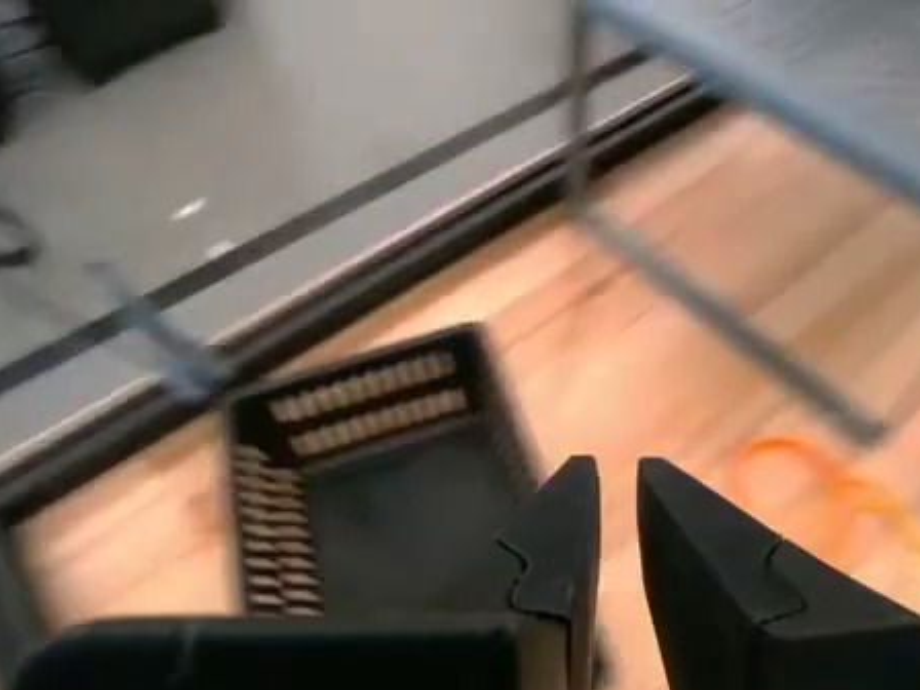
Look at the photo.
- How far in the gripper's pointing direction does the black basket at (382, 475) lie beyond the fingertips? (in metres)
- 0.180 metres
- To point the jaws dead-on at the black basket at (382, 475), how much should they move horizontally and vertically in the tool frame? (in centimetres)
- 9.4 centimetres to the left; 9.5 centimetres down
